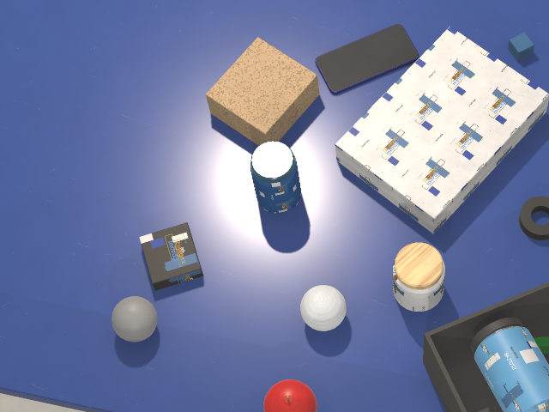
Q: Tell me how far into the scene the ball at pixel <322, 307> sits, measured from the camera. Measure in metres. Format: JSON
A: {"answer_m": 1.89}
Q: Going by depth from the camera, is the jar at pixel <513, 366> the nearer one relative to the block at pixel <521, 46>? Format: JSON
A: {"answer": true}
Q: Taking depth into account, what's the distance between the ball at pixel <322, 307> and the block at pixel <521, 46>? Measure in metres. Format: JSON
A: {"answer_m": 0.55}
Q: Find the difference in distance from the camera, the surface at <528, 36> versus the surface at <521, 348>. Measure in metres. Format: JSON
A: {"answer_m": 0.35}
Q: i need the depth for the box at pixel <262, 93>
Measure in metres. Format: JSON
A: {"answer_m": 2.05}
